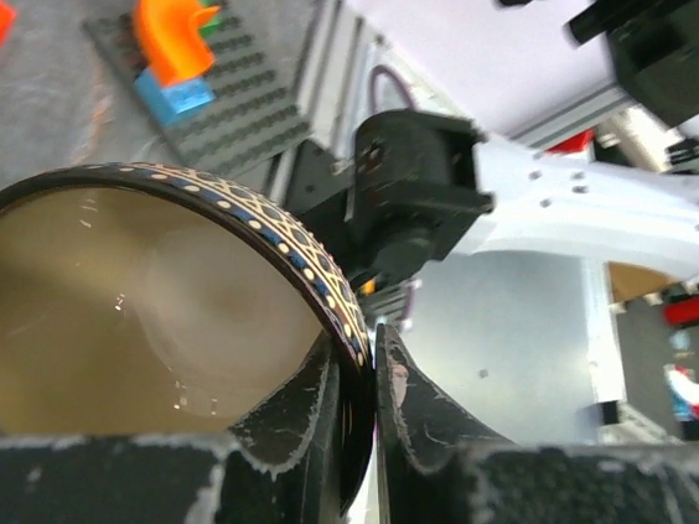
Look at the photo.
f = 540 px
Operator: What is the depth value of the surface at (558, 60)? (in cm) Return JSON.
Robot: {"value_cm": 58.3}
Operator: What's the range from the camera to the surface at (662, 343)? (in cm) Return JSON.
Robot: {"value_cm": 323.9}
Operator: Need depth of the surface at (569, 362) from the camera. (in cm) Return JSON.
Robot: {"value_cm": 65.0}
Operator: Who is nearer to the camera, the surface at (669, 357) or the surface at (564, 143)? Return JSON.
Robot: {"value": "surface at (564, 143)"}
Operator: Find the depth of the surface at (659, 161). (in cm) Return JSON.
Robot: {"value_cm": 117.6}
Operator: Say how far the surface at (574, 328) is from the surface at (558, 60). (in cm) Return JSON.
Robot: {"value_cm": 33.7}
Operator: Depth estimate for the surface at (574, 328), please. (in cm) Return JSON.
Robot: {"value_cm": 69.5}
